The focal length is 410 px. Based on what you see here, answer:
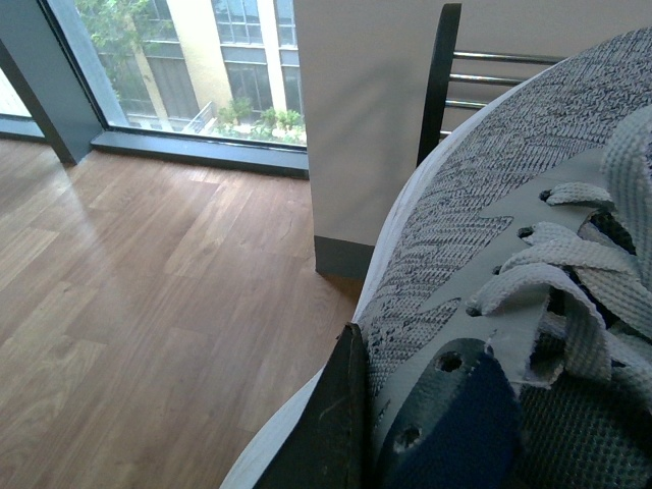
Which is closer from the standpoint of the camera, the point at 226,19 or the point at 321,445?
the point at 321,445

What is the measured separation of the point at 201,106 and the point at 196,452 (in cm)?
101.0

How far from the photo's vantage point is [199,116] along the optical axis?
1.298 meters

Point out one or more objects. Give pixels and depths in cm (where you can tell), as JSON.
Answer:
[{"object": "grey skirting", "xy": [341, 256], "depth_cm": 84.3}, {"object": "floor-level window", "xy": [205, 71]}]

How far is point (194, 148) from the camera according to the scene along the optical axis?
4.181ft

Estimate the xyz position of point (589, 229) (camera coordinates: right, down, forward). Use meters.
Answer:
(0.055, -0.004, 0.084)

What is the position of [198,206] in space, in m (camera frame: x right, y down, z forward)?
(-0.347, -0.118, 1.108)

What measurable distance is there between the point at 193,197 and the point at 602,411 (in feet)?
3.809

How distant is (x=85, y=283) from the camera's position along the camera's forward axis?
932 mm

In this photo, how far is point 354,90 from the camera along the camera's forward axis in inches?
22.13

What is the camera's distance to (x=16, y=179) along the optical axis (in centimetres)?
126.1

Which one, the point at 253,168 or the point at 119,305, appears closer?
the point at 119,305

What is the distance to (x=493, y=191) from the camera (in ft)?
0.340

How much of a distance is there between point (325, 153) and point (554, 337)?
24.16 inches

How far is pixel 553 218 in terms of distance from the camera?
0.290 ft

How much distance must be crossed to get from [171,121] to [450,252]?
56.20 inches

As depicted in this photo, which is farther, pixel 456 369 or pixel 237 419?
pixel 237 419

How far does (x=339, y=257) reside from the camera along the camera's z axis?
846mm
